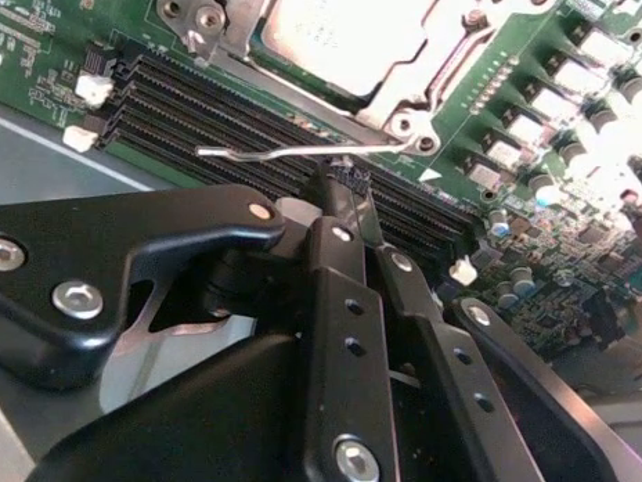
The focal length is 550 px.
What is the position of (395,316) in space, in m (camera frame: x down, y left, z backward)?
(0.015, -0.014, -0.108)

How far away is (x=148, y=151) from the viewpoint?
7.63 inches

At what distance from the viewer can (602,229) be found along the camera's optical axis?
20.8 cm

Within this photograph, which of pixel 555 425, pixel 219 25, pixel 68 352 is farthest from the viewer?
pixel 219 25

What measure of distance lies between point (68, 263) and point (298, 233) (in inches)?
2.24

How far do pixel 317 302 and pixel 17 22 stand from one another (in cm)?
15.3

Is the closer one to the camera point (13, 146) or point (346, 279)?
point (346, 279)

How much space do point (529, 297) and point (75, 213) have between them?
0.196 m

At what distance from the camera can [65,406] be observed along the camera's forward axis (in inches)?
2.69

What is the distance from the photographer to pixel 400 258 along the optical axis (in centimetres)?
13.0

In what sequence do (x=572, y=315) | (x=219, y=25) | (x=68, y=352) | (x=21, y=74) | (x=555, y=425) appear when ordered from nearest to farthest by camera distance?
(x=68, y=352) → (x=555, y=425) → (x=219, y=25) → (x=21, y=74) → (x=572, y=315)

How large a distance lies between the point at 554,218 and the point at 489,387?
0.134 m

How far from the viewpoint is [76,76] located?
18.4cm

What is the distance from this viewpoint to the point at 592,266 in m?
0.220

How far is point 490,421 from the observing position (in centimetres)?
8.1

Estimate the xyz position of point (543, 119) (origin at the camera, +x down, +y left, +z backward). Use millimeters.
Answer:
(-39, -72, -179)

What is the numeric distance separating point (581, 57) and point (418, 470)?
141 mm

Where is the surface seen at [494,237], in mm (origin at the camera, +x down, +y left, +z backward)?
(-1, -66, -212)

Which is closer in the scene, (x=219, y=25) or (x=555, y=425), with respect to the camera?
(x=555, y=425)

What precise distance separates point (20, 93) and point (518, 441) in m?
0.193

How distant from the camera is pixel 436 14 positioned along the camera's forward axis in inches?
6.14

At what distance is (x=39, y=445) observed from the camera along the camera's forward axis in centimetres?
6.2

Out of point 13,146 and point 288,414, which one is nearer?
point 288,414
